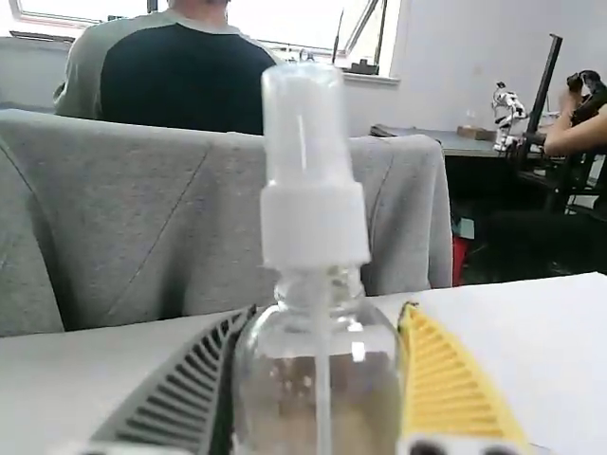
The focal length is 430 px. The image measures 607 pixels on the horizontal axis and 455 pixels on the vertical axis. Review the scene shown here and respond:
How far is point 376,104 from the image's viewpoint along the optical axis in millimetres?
2699

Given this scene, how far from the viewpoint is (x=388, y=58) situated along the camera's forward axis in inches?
103.60

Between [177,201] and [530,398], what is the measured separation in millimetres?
387

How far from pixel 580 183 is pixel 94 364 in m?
1.847

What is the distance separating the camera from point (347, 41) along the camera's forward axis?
100.44 inches

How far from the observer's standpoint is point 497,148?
2163 mm

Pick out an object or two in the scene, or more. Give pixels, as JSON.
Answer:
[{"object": "clear round plastic bottle", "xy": [317, 378]}, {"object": "clear cap", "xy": [313, 191]}]

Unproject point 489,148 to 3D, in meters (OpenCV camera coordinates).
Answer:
(0.947, -0.407, 2.202)

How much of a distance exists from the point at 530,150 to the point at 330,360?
221.7 centimetres

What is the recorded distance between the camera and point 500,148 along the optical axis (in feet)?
7.065

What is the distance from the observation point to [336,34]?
2.525 m

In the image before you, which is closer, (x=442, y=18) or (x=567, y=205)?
(x=567, y=205)

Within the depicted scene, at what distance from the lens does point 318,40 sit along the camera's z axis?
2520 mm

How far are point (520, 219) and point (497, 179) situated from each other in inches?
24.81

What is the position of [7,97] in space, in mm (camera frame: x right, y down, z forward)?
(-1406, -617, 2021)

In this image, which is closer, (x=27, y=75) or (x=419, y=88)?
(x=27, y=75)

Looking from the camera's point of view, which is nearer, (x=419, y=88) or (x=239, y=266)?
(x=239, y=266)

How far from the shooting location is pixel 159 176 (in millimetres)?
415
